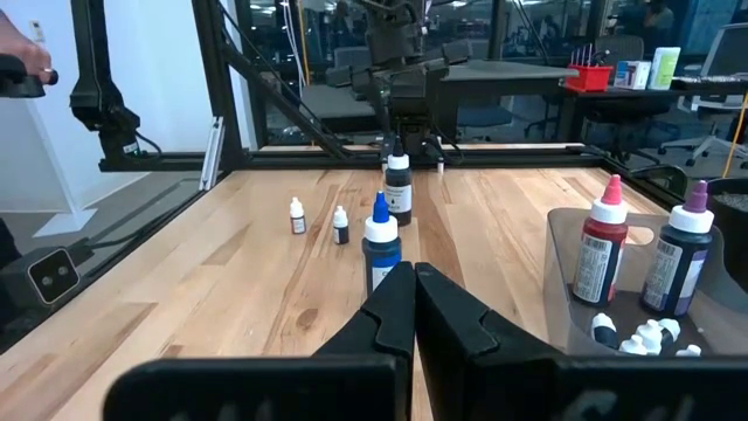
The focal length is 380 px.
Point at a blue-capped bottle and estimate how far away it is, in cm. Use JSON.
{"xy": [380, 243], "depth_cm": 31.4}
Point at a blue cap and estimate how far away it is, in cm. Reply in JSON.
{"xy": [380, 216], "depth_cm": 31.3}
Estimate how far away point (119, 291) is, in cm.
39.9
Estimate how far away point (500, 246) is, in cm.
46.8
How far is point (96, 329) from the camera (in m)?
0.35
